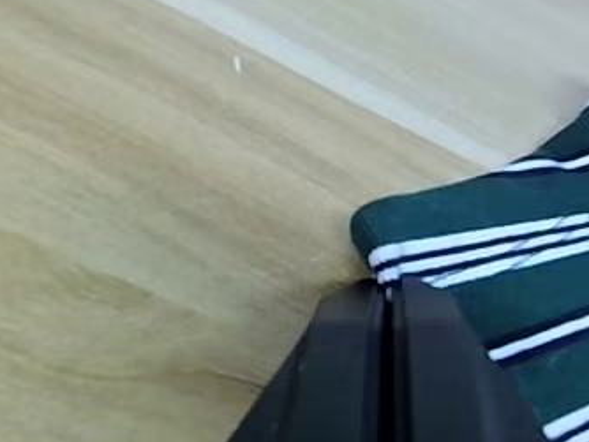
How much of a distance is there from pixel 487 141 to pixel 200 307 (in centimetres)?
8.1

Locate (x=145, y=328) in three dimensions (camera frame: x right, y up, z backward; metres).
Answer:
(-0.024, -0.018, -0.092)

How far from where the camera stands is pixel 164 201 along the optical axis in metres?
0.104

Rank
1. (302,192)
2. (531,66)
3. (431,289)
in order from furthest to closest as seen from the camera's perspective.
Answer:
(531,66) > (302,192) > (431,289)

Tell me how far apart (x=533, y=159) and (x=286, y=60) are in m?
0.063

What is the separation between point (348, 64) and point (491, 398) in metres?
0.094

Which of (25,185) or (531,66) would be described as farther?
(531,66)

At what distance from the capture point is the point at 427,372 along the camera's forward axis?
68mm

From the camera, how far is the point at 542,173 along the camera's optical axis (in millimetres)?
117

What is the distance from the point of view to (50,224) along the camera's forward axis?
3.80 inches

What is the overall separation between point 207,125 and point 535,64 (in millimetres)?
102

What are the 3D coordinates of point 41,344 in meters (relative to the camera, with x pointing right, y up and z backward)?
(-0.037, -0.018, -0.085)

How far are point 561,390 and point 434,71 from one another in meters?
0.087

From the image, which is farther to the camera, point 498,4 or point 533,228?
point 498,4

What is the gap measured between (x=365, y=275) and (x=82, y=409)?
51 millimetres

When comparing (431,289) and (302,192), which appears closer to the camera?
(431,289)

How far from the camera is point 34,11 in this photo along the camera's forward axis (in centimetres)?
11.7

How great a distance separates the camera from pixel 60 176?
0.102 meters

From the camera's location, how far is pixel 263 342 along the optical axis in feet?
0.312

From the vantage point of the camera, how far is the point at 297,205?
0.110 m

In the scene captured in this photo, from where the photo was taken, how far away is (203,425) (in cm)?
8.5

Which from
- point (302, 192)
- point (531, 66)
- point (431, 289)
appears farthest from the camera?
point (531, 66)

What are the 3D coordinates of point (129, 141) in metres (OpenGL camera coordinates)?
(-0.031, 0.015, -0.108)
